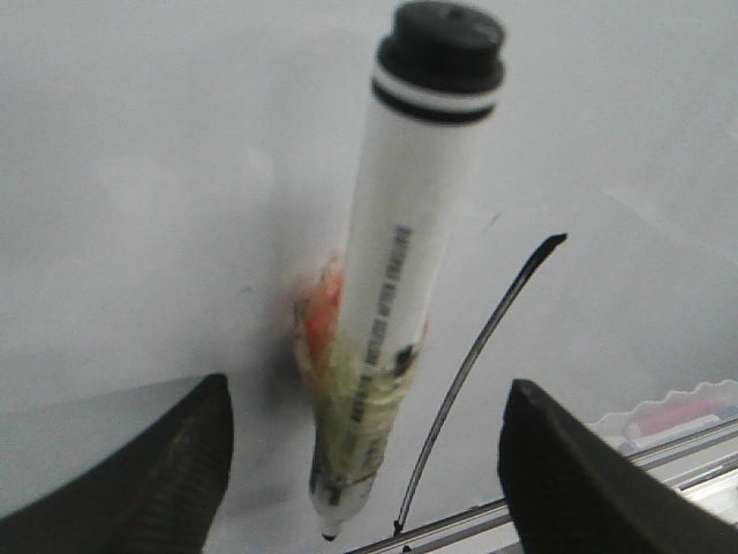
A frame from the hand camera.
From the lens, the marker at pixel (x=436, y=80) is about 6.8 cm away.
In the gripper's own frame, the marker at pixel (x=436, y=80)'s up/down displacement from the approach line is 6.7 cm up.
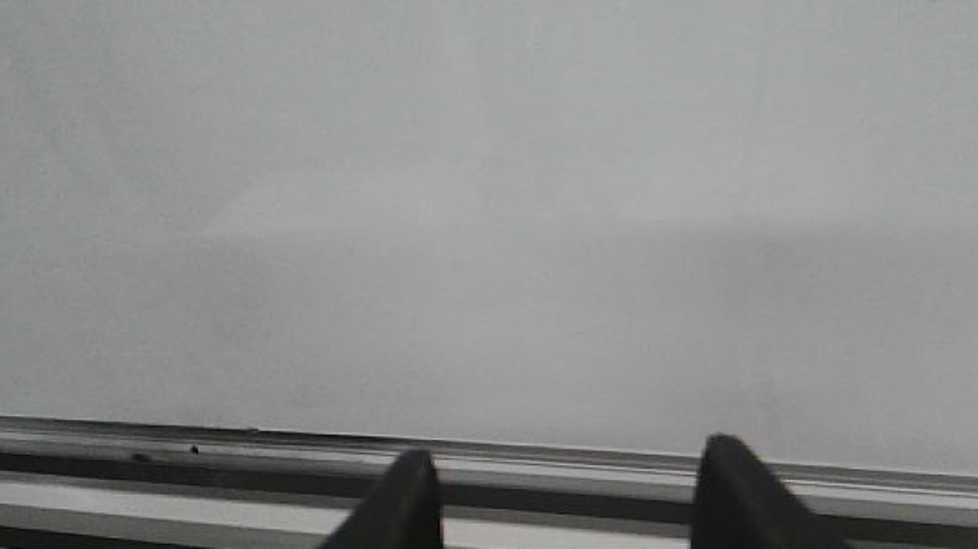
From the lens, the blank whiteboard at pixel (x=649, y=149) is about 24.5 cm away.
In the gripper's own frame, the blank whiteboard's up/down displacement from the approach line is 1.5 cm up.
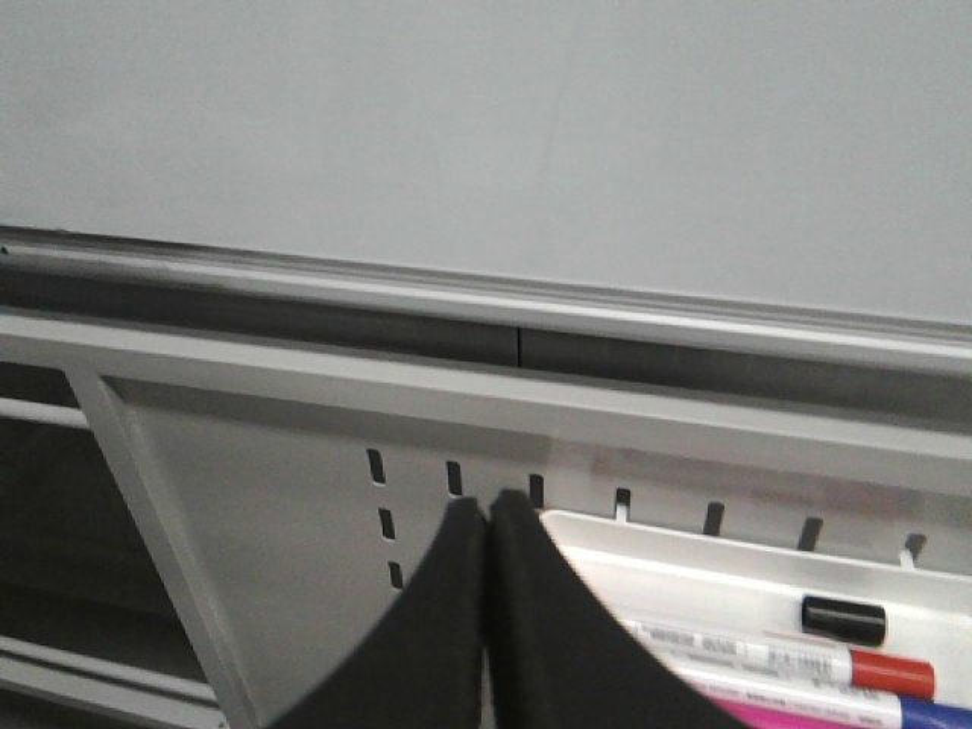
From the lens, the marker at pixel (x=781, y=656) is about 30.8 cm away.
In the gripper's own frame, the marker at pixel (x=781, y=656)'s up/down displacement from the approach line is 15.6 cm down.
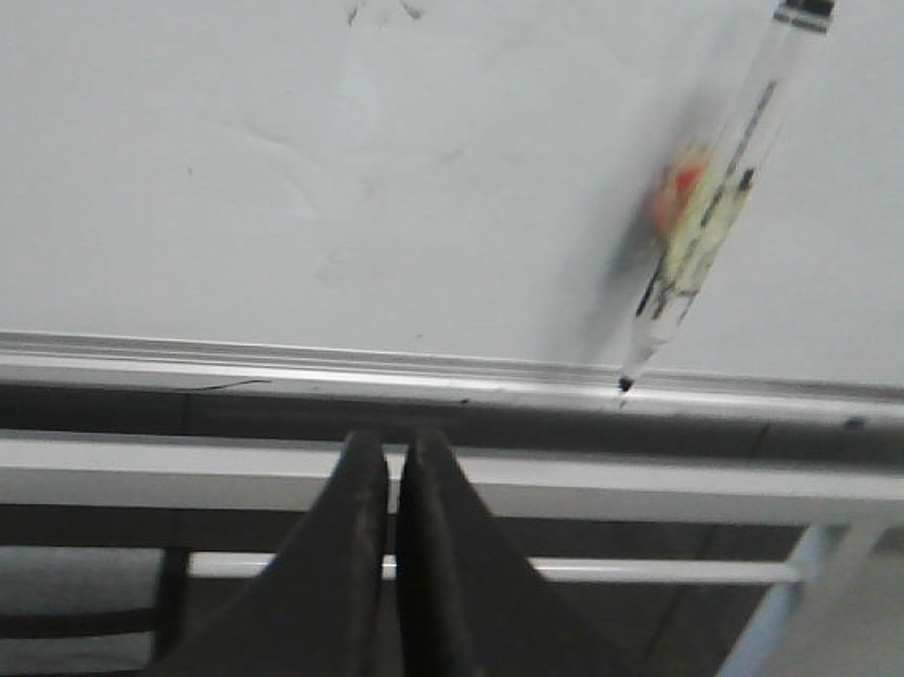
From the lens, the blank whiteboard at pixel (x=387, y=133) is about 24.7 cm away.
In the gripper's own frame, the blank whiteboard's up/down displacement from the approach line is 2.4 cm up.
